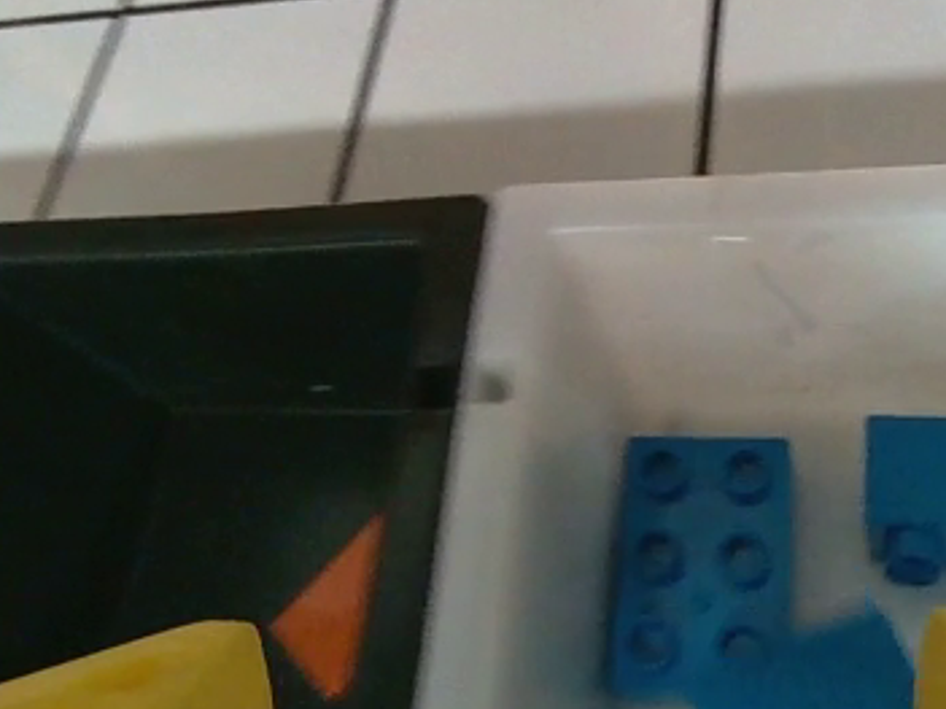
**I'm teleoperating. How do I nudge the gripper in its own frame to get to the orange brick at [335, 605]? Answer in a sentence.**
Shift 0.045 meters to the left, 0.071 meters down and 0.083 meters forward.

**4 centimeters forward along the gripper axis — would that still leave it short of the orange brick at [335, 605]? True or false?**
True

